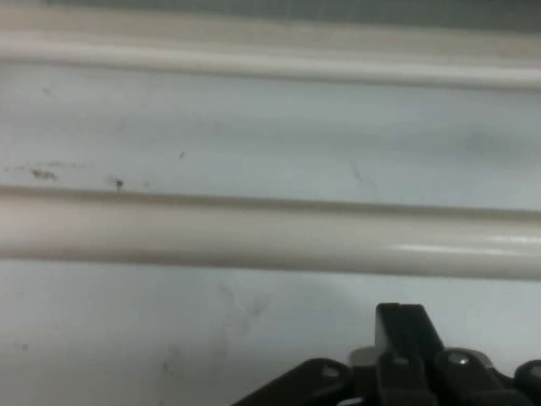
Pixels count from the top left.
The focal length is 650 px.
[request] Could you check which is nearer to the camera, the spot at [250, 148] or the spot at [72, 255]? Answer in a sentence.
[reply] That would be the spot at [72, 255].
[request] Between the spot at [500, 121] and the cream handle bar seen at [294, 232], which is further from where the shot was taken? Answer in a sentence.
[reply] The spot at [500, 121] is further away.
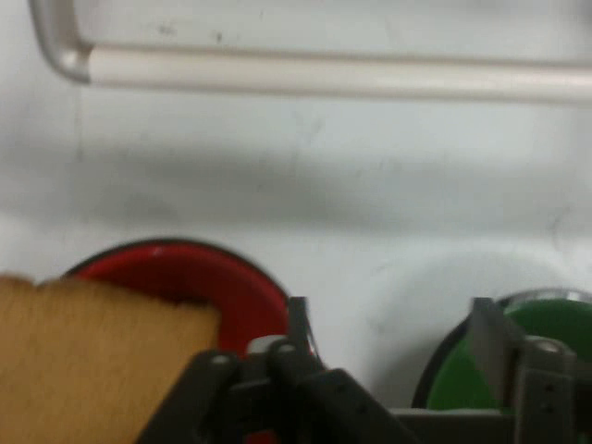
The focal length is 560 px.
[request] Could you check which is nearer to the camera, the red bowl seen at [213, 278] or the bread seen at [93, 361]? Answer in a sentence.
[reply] That would be the bread.
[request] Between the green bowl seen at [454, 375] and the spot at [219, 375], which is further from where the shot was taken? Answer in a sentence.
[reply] The green bowl seen at [454, 375] is further away.
